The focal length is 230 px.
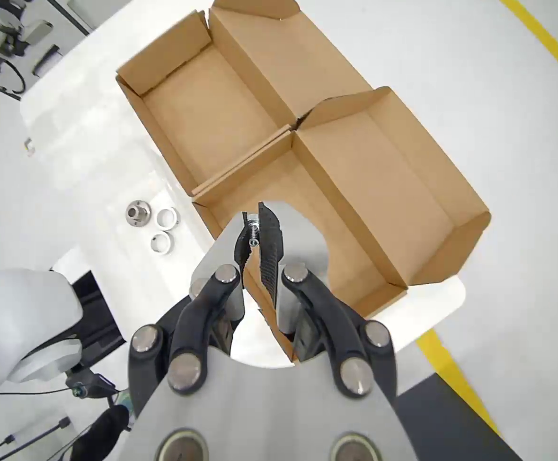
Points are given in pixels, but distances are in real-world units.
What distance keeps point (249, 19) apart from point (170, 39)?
6.62 inches

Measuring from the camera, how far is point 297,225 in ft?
0.341

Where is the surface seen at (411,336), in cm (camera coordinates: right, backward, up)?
(23.2, -40.4, -18.8)

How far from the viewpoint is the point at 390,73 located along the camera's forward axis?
3.640 ft

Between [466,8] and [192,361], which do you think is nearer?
[192,361]

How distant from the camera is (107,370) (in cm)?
82.2

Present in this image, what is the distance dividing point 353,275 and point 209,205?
29.8 centimetres

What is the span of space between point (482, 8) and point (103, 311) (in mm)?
2318

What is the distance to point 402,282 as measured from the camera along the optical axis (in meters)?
0.352

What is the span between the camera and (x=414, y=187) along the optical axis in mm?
431

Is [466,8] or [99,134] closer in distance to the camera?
[99,134]

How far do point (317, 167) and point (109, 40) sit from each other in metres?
0.613

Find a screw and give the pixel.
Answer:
[253,227]

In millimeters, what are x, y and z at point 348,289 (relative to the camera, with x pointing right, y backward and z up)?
(120, -417, -107)

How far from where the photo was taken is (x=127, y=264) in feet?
1.531

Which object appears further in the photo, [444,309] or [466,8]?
[466,8]

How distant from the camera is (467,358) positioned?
103.0 cm

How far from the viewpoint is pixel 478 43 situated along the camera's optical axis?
41.29 inches
